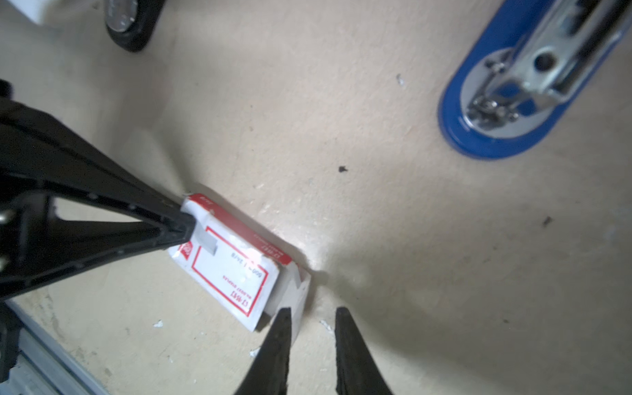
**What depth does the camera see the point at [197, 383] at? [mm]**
~156 mm.

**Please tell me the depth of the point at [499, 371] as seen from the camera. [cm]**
~9.8 cm.

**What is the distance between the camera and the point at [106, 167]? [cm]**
~11.5 cm.

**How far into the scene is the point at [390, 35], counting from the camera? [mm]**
~100 mm.

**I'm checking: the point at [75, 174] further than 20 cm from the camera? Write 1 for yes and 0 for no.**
0

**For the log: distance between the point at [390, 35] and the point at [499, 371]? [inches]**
~5.5 in.

